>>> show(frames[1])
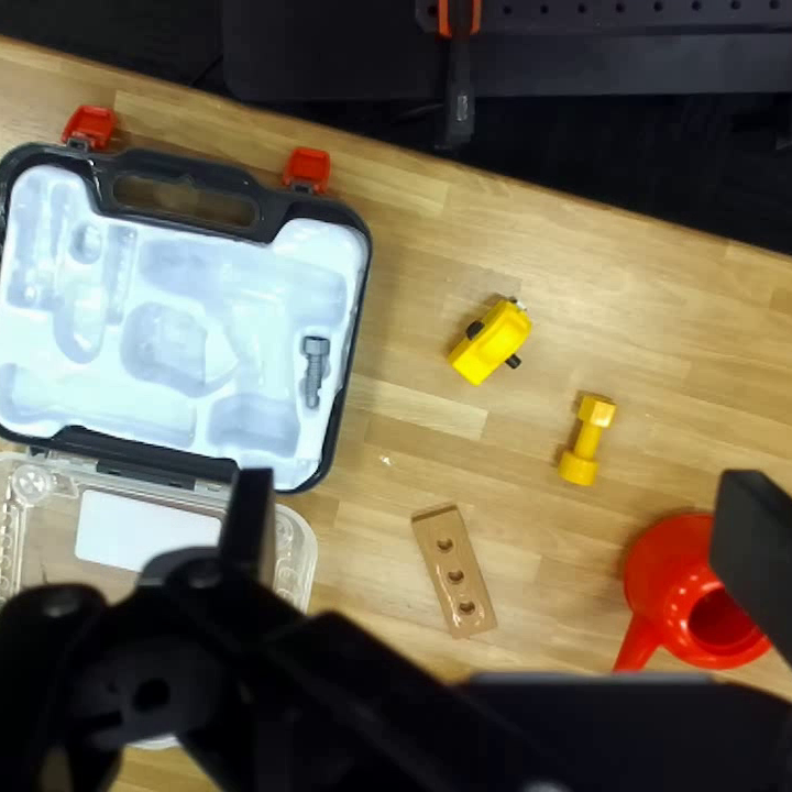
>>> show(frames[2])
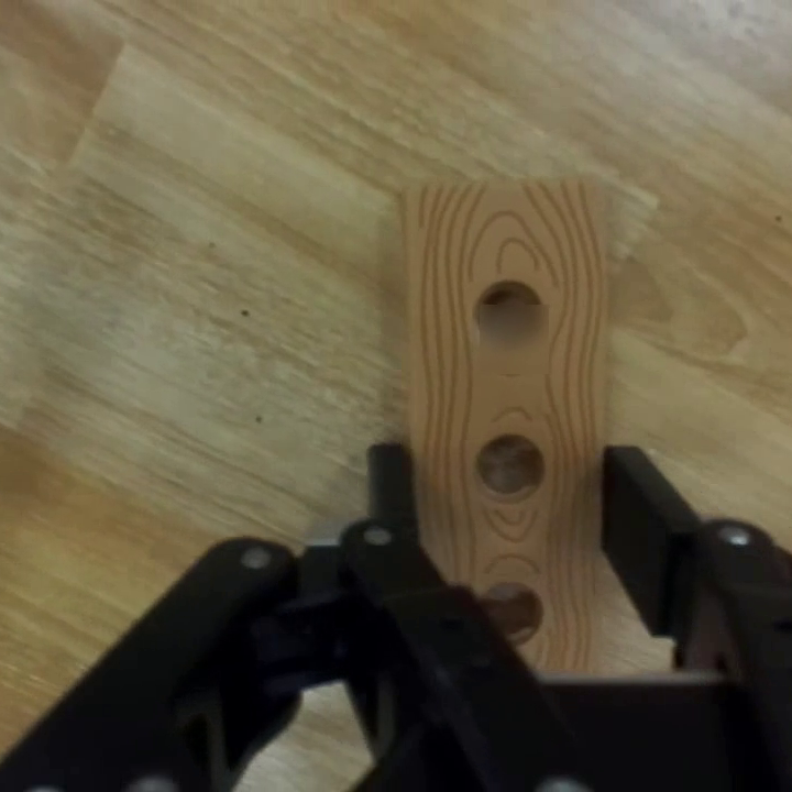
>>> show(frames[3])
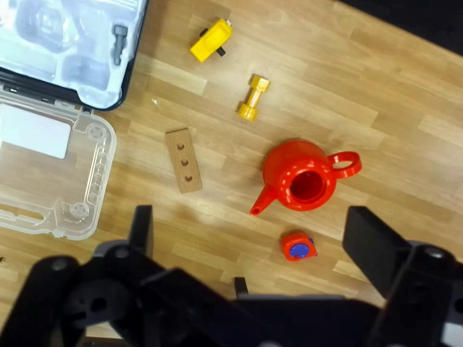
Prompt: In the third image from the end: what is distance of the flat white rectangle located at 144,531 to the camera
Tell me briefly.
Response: The camera is 699 mm from the flat white rectangle located at 144,531.

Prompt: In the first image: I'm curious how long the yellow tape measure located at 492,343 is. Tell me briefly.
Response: Around 65 mm, longest side.

